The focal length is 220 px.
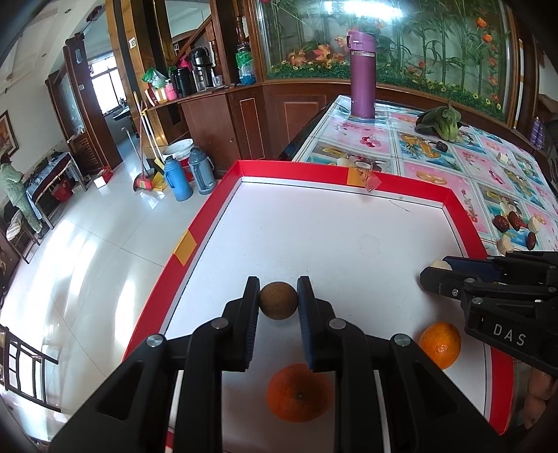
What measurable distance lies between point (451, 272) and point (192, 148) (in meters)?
1.637

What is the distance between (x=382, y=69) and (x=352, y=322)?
144.5 centimetres

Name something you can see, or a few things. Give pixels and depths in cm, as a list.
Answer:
- round brown fruit [278,305]: 10.4 cm

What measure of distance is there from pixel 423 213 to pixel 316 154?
171 mm

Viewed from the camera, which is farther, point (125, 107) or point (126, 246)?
point (125, 107)

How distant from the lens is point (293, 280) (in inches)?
6.15

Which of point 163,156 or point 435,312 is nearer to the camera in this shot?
point 435,312

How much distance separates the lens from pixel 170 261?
142 mm

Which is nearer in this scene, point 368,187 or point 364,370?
point 364,370

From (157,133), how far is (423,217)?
2.102 metres

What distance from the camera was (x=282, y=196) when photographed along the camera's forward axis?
0.747ft

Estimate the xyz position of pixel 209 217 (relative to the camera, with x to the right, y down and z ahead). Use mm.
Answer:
(-62, -11, 191)

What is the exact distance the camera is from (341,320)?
0.252ft

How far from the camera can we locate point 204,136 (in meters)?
1.452

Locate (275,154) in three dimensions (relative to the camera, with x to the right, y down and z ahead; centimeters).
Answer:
(-1.1, -57.4, 157.5)

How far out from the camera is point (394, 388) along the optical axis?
4.7 centimetres

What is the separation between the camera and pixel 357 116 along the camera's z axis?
449mm

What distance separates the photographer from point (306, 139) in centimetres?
33.1
